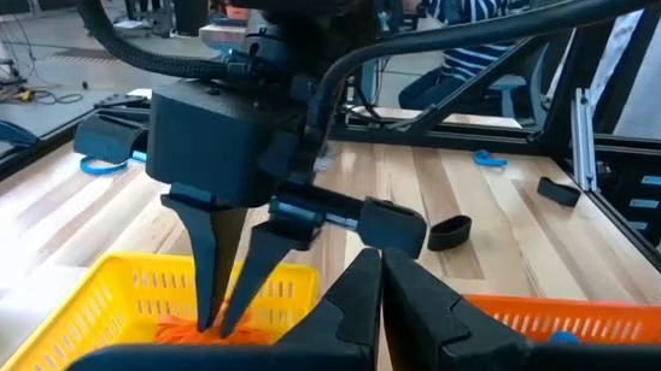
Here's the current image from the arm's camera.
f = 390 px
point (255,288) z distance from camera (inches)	8
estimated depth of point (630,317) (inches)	10
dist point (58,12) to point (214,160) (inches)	264
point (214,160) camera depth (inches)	5
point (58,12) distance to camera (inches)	211
